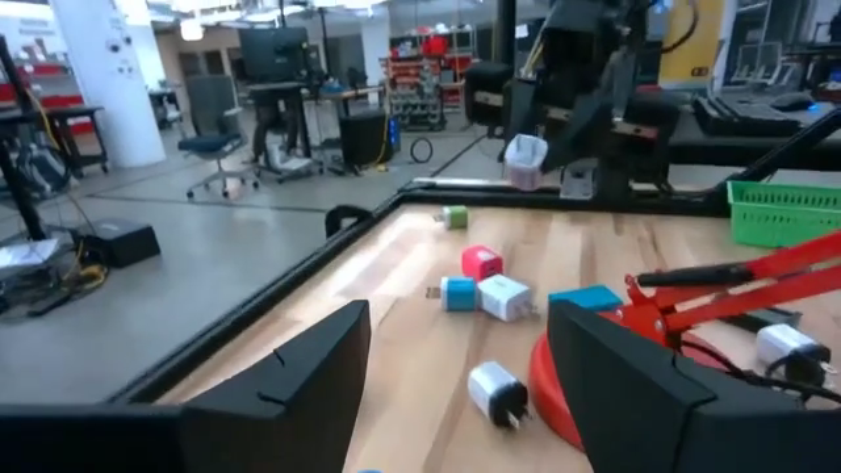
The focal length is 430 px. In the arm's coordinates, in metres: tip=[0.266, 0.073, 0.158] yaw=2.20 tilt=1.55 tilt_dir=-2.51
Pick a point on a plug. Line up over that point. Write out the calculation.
Plug: at (497, 392)
Spot straight below the gripper: below the picture
Gap right in the picture ≈ 0.027 m
Gap up in the picture ≈ 0.137 m
Picture right, in the arm's axes = (cos(yaw), sin(yaw)) = (cos(2.20), sin(2.20)) = (-0.589, 0.808)
Picture up, in the arm's axes = (-sin(yaw), cos(yaw)) = (-0.808, -0.589)
Move = gap right * picture right + gap up * picture up = 0.027 * (-0.589, 0.808) + 0.137 * (-0.808, -0.589) = (-0.127, -0.059) m
Target = tip + move = (0.266, 0.073) + (-0.127, -0.059) = (0.139, 0.014) m
Length of the move = sqrt((-0.127)^2 + (-0.059)^2) = 0.140 m
Lined up before moving (within 0.02 m)? 0.140 >= 0.02, so no
